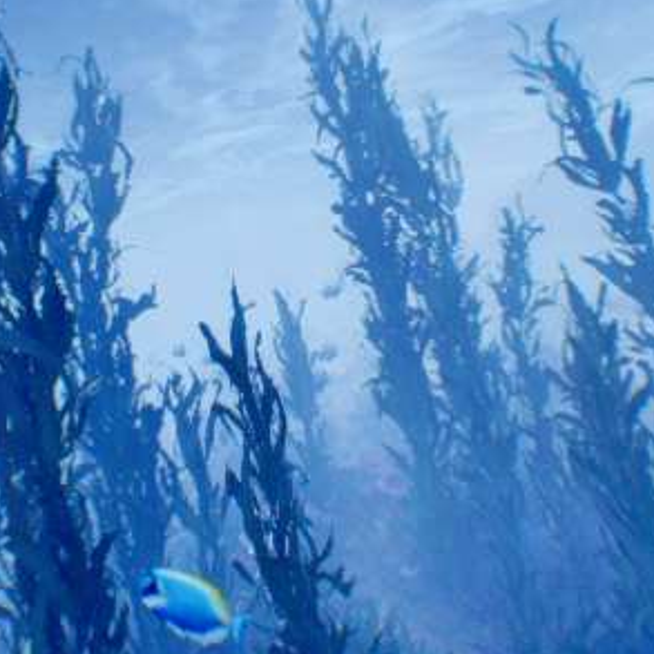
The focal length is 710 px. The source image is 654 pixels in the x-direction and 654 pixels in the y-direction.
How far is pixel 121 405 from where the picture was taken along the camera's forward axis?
8.07 metres

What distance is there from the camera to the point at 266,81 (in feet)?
79.3

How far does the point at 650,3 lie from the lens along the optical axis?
25.9 m

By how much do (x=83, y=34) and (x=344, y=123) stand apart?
34.5 ft

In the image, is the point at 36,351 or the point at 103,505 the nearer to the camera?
the point at 36,351

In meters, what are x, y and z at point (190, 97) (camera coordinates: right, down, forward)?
(-4.85, -8.16, 23.86)

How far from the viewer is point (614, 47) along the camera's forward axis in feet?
102

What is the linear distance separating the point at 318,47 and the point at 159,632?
7722 mm

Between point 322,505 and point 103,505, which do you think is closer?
point 103,505

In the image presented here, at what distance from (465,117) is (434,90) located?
25.5 ft

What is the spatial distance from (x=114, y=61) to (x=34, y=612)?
694 inches

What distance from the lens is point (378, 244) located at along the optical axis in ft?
31.8

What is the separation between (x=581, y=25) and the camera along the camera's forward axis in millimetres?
26567

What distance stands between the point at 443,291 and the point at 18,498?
18.1 feet

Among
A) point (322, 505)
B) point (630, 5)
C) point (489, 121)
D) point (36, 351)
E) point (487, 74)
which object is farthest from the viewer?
point (489, 121)

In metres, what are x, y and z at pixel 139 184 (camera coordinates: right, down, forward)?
(-9.99, -7.65, 36.03)

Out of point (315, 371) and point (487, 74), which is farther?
point (487, 74)

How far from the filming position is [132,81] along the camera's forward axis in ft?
68.8

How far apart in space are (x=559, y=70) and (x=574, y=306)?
2.91 meters

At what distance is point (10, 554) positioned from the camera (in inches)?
627

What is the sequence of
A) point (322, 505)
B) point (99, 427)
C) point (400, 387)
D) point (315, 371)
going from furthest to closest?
point (315, 371), point (322, 505), point (400, 387), point (99, 427)

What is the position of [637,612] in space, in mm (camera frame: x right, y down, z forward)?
(2865, 2622, 7666)

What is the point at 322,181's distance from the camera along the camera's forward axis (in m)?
48.9
